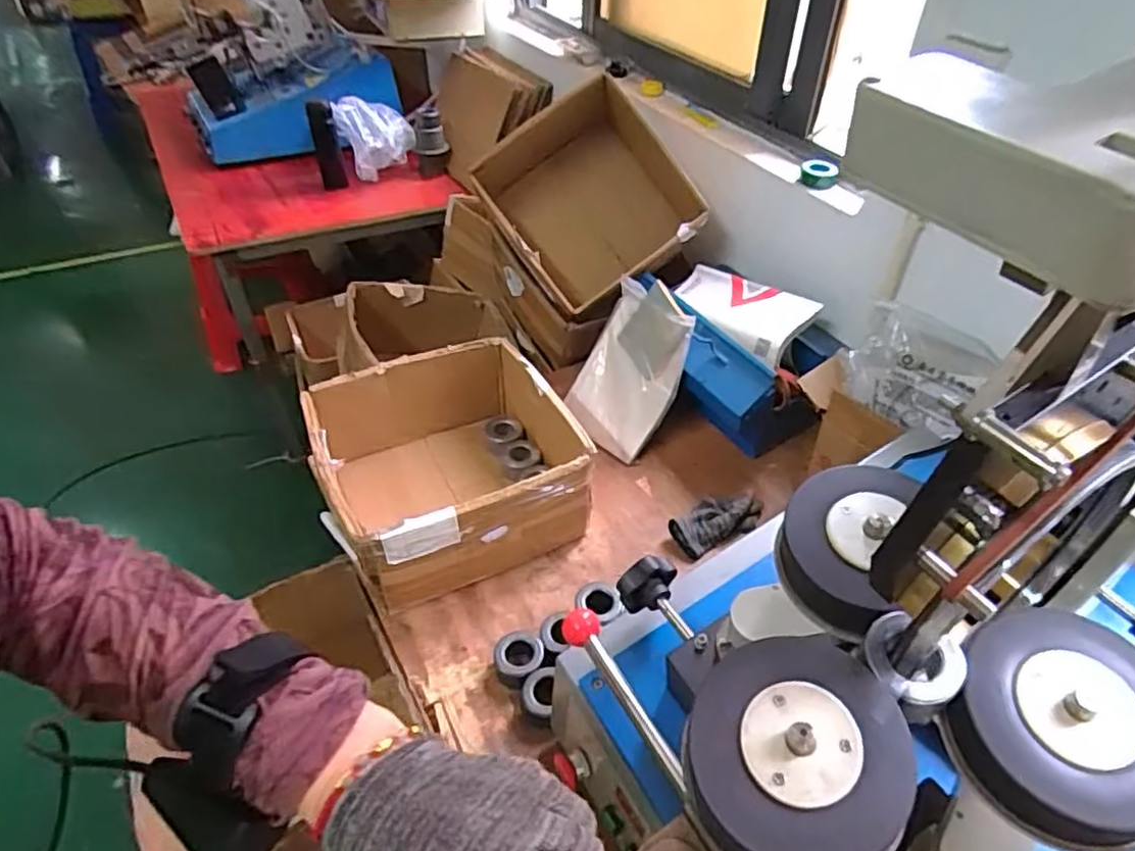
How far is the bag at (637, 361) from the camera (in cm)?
117.2
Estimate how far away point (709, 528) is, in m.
1.042
